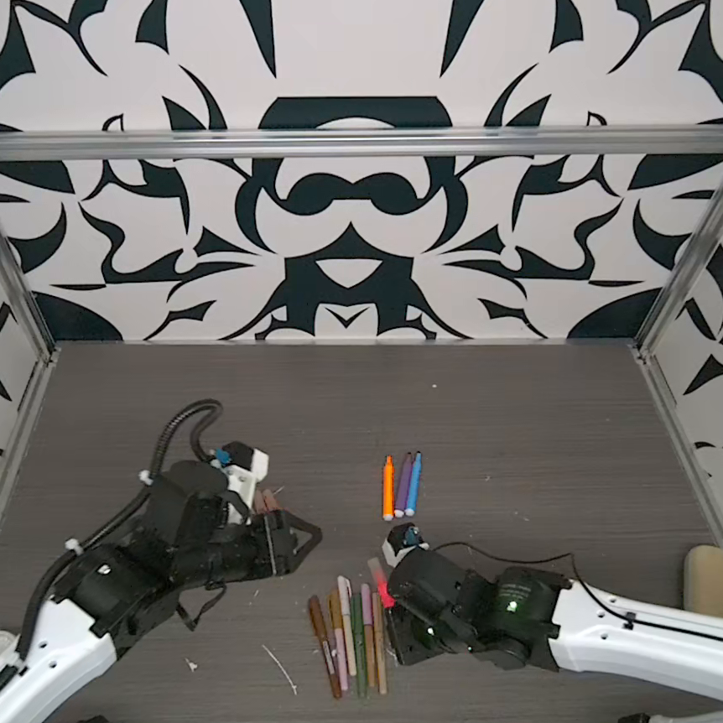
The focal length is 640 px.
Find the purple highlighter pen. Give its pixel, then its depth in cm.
(403, 486), 101.6 cm
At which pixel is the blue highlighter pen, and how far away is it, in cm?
(416, 475), 102.9 cm
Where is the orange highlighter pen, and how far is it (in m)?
(388, 464), 1.046 m
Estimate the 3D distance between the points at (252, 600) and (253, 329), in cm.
55.1
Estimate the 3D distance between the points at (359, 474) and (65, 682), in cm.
62.1
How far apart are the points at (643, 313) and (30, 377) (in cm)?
119.9
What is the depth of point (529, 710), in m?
0.808
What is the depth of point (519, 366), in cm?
124.8
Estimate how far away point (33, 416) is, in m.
1.176
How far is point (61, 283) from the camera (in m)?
1.179
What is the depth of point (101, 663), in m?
0.502
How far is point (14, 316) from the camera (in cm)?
118.2
